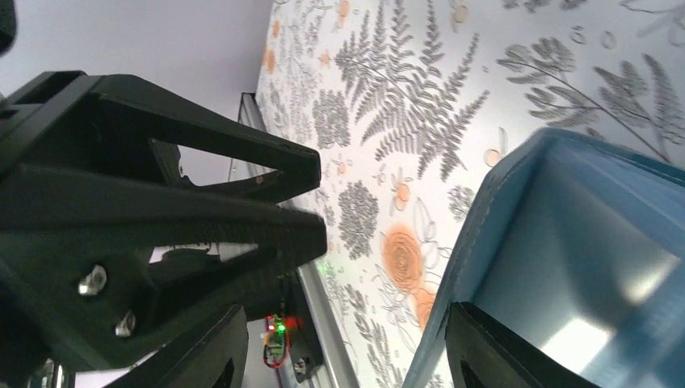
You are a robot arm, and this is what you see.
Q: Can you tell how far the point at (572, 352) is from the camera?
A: About 5.0 inches
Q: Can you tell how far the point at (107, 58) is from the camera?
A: About 17.1 inches
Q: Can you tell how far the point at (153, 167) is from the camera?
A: About 5.1 inches
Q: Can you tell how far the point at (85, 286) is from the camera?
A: About 3.4 inches
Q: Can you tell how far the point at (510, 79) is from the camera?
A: About 5.8 inches
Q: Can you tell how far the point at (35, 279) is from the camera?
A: About 3.1 inches
